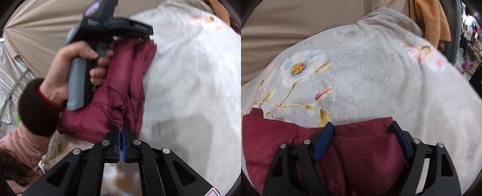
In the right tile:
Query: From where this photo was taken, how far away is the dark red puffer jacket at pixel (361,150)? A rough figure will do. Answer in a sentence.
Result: Seen from the camera, the dark red puffer jacket at pixel (361,150) lies at a depth of 3 in.
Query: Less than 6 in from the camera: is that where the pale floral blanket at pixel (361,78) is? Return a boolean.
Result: false
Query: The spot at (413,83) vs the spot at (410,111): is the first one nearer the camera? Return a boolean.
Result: false
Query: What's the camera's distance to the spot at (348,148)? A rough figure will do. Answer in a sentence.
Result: Seen from the camera, the spot at (348,148) lies at a depth of 4 in.
